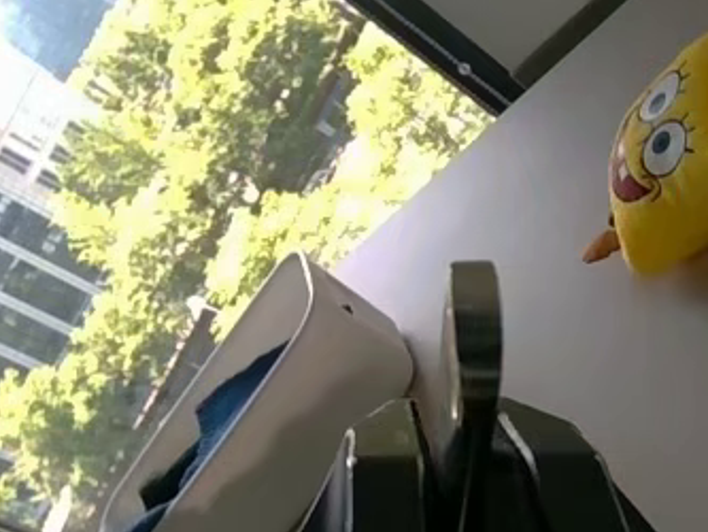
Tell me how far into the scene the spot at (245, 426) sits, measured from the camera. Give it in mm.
The camera is separated from the spot at (245, 426) by 496 mm.
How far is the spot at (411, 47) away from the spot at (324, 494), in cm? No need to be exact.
The spot at (324, 494) lies at a distance from the spot at (411, 47) of about 73 cm.
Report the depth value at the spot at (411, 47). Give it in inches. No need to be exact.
Seen from the camera, the spot at (411, 47) lies at a depth of 31 in.
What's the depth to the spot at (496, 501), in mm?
Measured from the camera, the spot at (496, 501) is 72 mm away.
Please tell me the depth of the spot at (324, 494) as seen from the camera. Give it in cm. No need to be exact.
The estimated depth of the spot at (324, 494) from the camera is 8 cm.
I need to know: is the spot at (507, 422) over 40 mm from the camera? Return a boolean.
true
